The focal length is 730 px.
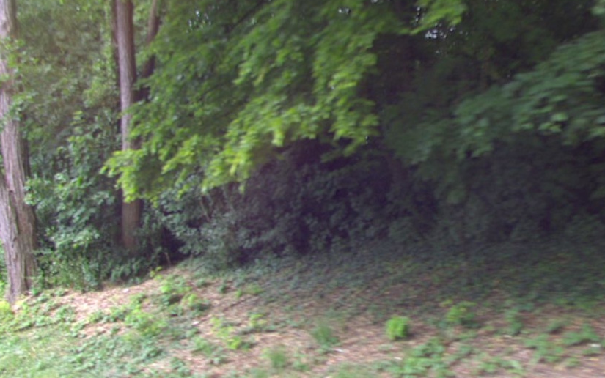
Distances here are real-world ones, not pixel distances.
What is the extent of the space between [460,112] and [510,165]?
3.11 m

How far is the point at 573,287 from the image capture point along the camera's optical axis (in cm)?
732

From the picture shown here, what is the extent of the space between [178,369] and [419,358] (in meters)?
2.95

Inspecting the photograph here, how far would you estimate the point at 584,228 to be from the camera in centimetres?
857

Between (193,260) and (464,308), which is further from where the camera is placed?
(193,260)

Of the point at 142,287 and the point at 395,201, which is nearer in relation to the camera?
the point at 395,201

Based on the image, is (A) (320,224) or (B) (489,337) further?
(A) (320,224)

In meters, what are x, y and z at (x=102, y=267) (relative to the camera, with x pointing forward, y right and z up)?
(13.07, -3.57, -1.36)

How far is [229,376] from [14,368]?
3983 millimetres

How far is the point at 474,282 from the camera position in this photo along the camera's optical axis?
27.3 feet

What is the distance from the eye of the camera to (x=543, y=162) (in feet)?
29.7

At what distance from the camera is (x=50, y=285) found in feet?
44.2

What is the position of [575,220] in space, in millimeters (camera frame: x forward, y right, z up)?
(9092, 3403, -380)

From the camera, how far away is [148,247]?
13.6 meters

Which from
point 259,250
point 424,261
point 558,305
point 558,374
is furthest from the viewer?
point 259,250

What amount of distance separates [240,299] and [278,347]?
8.19 feet

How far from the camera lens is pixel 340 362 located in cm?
707

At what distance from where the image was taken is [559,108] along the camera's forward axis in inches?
219

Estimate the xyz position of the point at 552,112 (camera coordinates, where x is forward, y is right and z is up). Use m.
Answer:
(6.12, 2.06, 0.60)

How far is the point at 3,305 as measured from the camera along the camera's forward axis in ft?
43.2

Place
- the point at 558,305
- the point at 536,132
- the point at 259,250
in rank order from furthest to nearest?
the point at 259,250
the point at 558,305
the point at 536,132

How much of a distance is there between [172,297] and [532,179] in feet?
17.8

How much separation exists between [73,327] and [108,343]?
52.0 inches
